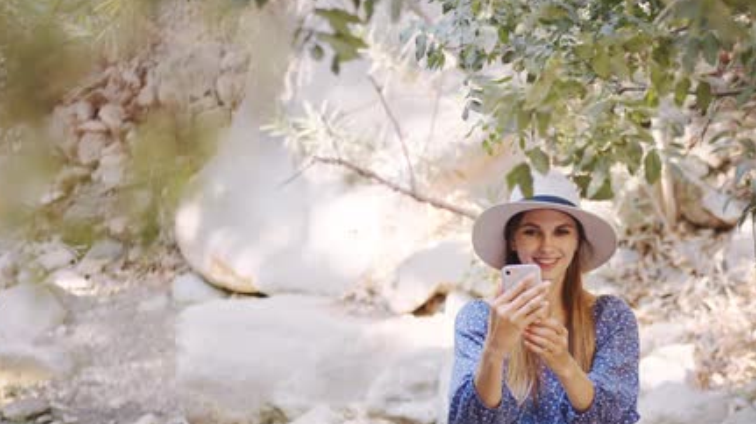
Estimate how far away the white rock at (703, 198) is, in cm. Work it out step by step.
Endpoints: (672, 183), (741, 214)
True span ≈ 36.1 cm
Span in the image = √((741 - 672)² + (214 - 183)²) = 76 px
Focal length ≈ 960 px
Depth = focal length × true span / span in the image = 960 × 36.1 / 76 = 456.0 cm
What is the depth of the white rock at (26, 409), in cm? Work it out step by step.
Endpoints: (1, 415), (49, 403)
True span ≈ 23.7 cm
Span in the image = √((49 - 1)² + (415 - 403)²) = 49 px
Depth = focal length × true span / span in the image = 960 × 23.7 / 49 = 464.3 cm
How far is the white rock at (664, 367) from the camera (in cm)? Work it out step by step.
Endpoints: (639, 373), (695, 360)
True span ≈ 22.3 cm
Span in the image = √((695 - 639)² + (373 - 360)²) = 57 px
Depth = focal length × true span / span in the image = 960 × 22.3 / 57 = 375.6 cm
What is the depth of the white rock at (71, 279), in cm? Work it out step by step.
Endpoints: (53, 272), (92, 290)
True span ≈ 26.7 cm
Span in the image = √((92 - 53)² + (290 - 272)²) = 43 px
Depth = focal length × true span / span in the image = 960 × 26.7 / 43 = 596.1 cm
